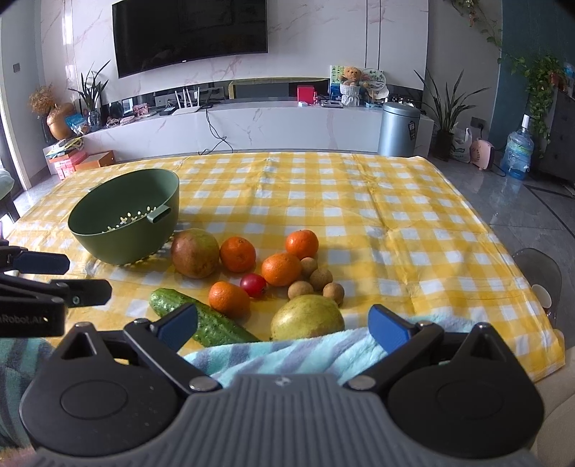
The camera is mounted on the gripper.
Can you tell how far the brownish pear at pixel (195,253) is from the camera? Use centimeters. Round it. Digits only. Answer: 31
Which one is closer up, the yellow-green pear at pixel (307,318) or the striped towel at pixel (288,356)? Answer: striped towel
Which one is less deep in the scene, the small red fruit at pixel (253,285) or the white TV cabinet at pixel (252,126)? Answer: small red fruit
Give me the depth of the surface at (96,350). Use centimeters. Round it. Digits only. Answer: 6
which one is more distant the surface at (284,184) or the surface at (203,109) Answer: surface at (203,109)
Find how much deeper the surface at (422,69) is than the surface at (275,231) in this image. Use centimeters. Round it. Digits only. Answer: 114
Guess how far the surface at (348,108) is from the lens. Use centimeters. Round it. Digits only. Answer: 164
